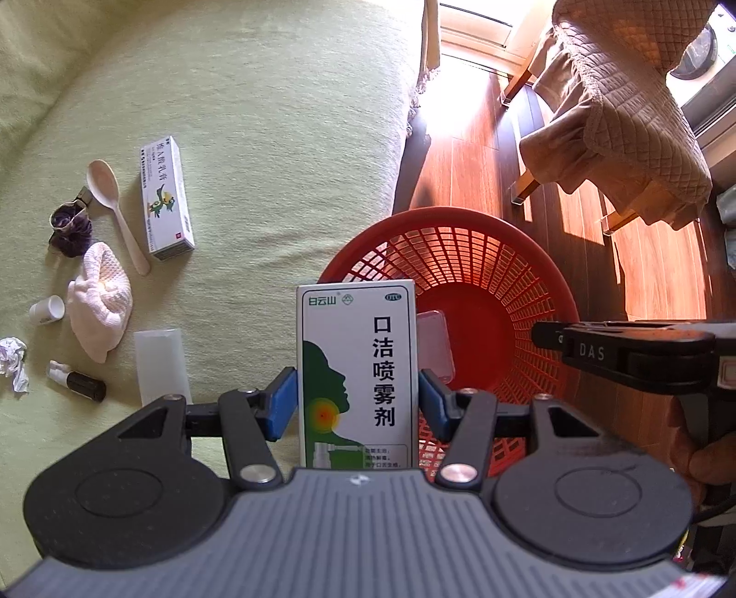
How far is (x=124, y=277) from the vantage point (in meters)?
0.273

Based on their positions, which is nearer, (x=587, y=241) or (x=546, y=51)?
(x=546, y=51)

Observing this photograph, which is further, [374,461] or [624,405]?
[624,405]

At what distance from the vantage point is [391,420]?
0.123 m

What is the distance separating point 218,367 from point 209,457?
91 mm

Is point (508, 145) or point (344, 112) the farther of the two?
point (508, 145)

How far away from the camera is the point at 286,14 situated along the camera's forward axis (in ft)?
1.216

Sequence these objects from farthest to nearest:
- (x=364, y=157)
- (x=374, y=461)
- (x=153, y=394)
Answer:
(x=364, y=157), (x=153, y=394), (x=374, y=461)

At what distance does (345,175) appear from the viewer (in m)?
0.329

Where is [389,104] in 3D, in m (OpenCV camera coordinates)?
(0.030, -0.231, 0.358)

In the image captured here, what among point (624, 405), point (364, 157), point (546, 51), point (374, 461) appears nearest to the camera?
point (374, 461)

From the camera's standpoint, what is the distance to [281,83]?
1.120ft

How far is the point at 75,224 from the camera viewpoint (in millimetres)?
241

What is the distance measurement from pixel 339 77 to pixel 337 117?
7.0 centimetres

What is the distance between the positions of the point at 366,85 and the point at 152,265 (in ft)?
1.034

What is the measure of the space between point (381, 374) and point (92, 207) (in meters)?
0.375

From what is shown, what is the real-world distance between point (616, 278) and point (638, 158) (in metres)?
0.490

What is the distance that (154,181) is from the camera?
0.896 ft

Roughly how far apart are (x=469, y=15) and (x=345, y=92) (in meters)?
0.959

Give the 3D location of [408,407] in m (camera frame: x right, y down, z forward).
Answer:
(0.016, 0.041, 0.124)

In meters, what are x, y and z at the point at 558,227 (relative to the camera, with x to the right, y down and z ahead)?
(0.543, -0.199, 0.833)

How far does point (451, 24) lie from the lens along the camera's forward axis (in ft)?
2.905

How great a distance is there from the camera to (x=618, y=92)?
401 mm
